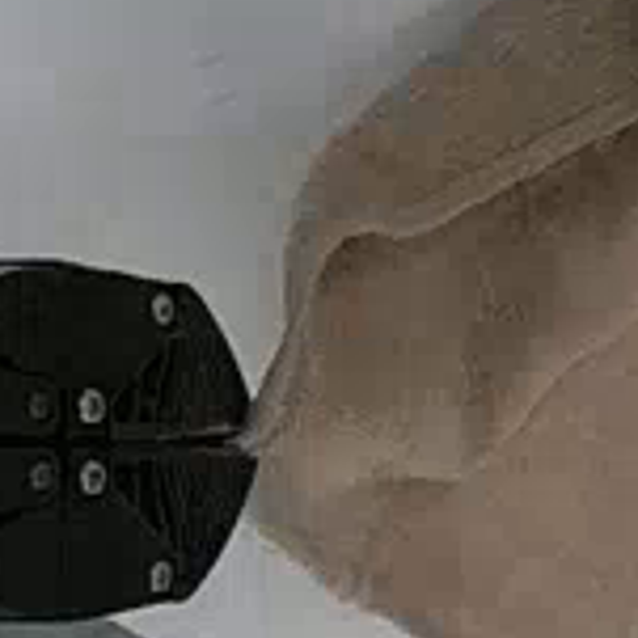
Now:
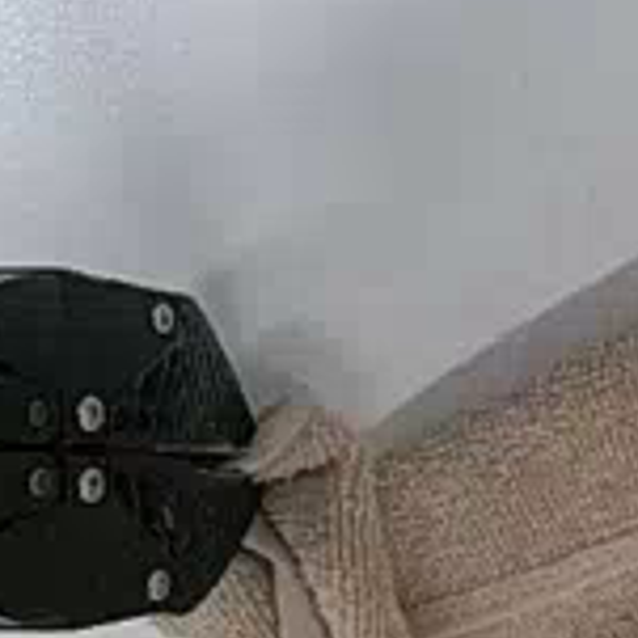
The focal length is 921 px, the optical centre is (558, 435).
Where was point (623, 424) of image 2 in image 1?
out of view
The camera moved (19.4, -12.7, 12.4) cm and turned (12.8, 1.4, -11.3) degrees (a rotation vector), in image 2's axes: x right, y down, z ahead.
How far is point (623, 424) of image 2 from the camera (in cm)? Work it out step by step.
In image 1: out of view, so can't triangulate
Depth by eye ≈ 23.2 cm
